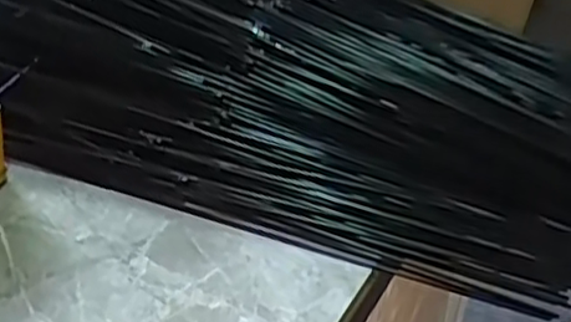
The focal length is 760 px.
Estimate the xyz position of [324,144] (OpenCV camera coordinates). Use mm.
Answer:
(29, -12, 593)

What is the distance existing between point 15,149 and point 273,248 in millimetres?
210

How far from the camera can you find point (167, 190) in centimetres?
53.4

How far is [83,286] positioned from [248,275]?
0.339 ft

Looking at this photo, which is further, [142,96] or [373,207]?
[142,96]

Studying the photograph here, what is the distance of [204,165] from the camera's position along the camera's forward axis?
0.553m

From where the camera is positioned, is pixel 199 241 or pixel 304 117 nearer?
pixel 199 241

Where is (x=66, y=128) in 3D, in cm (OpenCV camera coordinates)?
(-16.6, -2.5, 56.4)

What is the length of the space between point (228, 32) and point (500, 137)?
0.244 metres

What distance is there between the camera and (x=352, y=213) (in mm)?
536

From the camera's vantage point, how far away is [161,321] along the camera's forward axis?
17.10 inches

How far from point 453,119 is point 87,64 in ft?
0.971

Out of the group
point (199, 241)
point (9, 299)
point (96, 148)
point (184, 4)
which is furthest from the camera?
point (184, 4)

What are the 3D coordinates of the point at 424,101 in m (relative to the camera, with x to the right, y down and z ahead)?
(0.114, -0.049, 0.639)

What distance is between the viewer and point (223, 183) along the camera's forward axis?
1.787 ft

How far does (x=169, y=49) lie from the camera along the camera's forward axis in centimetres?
63.8

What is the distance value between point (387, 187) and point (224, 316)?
0.173m

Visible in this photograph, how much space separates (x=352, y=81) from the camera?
0.638m

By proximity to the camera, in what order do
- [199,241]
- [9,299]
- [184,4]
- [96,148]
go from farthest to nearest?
[184,4] → [96,148] → [199,241] → [9,299]

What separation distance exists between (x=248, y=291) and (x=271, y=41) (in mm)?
272

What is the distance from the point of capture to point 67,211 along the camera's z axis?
0.514 metres

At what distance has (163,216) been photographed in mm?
521

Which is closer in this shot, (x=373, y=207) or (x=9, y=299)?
(x=9, y=299)
